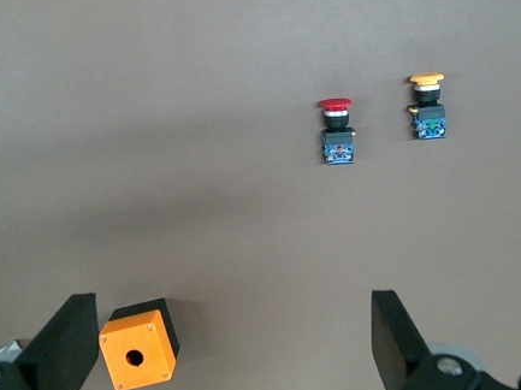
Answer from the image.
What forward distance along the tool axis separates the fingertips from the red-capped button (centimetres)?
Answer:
39.2 cm.
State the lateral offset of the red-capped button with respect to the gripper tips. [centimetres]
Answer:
Roughly 10.4 cm right for the red-capped button.
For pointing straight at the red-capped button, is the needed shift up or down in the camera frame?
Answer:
The gripper should go up.
